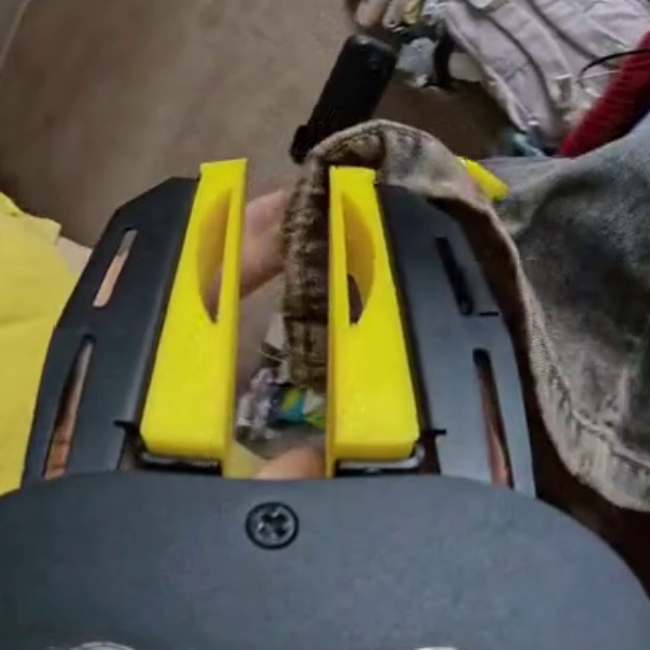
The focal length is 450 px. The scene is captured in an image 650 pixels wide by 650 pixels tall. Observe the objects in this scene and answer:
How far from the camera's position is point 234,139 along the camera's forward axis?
76.77 inches

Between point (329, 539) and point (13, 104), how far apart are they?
3073 millimetres

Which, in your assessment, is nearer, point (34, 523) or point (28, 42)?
point (34, 523)

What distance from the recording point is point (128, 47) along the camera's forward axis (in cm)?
179.2

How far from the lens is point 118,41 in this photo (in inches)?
70.09

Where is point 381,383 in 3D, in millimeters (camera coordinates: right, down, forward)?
(9, 10, 76)

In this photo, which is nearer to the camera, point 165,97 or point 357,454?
point 357,454

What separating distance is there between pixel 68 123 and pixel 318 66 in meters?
1.483

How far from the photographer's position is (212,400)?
71 millimetres

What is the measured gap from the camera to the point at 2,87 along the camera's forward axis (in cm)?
207.1

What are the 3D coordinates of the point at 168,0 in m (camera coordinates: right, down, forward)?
(-0.719, -1.458, 1.632)

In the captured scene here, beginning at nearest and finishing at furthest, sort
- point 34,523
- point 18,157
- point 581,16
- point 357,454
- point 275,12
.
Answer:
point 34,523 < point 357,454 < point 581,16 < point 275,12 < point 18,157

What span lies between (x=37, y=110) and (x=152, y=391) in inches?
112.42

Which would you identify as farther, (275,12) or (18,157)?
(18,157)

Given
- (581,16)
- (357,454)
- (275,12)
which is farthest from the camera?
(275,12)

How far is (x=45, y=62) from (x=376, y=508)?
9.255 feet

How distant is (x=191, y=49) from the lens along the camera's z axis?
1.745 meters

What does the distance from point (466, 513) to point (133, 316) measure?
0.200ft

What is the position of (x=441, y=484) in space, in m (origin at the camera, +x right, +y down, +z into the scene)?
(0.015, 0.021, 0.059)

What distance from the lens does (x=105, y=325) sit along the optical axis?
2.97 inches

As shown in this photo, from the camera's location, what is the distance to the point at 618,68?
0.605 metres

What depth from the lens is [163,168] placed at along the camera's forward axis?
2058mm

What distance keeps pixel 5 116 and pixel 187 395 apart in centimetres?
312.0
